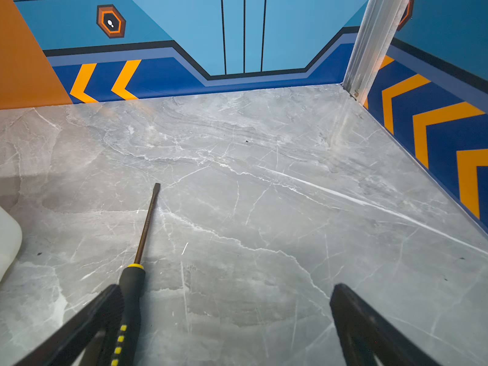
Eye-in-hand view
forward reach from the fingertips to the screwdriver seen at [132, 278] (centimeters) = 4.9
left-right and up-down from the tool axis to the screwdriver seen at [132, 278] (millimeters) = left 79, down 48
